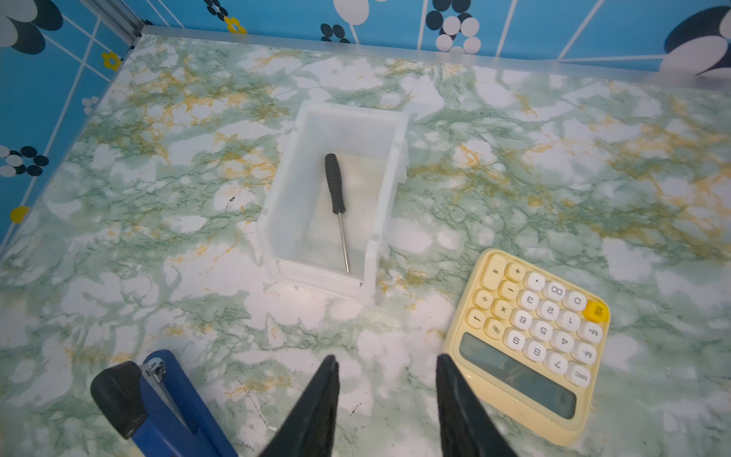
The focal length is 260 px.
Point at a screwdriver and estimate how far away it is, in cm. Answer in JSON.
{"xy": [336, 198], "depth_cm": 31.3}
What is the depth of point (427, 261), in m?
0.293
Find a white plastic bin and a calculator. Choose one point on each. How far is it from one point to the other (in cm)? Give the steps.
White plastic bin: pixel (352, 114), depth ≈ 27.0 cm
Calculator: pixel (530, 344), depth ≈ 23.4 cm
Difference in the image plane ≈ 26.7 cm
Depth difference = 27.0 − 23.4 = 3.6 cm
Straight-line distance = √(difference in the image plane² + depth difference²) = √(26.7² + 3.6²) = 26.9 cm
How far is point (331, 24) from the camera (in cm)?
41.5
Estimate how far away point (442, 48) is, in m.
0.400
